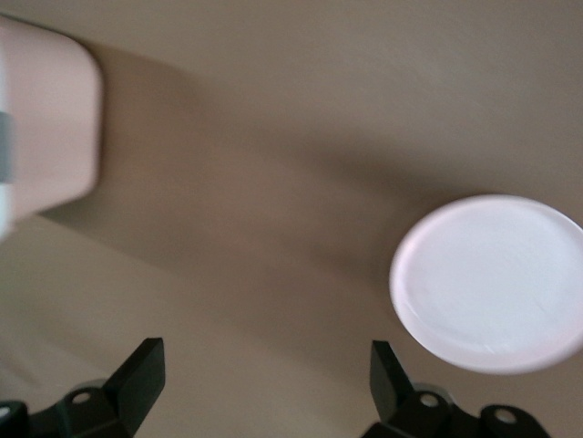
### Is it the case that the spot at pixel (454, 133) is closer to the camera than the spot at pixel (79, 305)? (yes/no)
Yes.

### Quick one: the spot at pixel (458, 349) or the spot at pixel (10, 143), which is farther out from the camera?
The spot at pixel (458, 349) lies farther out.

